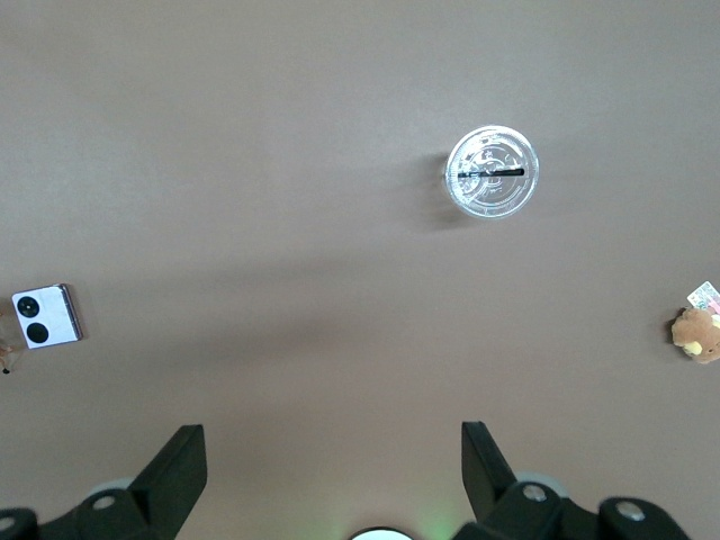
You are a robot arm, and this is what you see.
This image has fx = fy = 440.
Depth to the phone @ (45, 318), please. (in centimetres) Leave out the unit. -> 62.1
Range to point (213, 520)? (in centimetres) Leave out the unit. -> 69.9
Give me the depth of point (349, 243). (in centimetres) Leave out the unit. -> 61.1
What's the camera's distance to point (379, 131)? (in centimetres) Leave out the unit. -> 58.2
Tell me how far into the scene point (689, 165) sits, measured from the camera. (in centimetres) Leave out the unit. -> 58.3
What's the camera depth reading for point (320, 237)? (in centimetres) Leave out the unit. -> 61.1
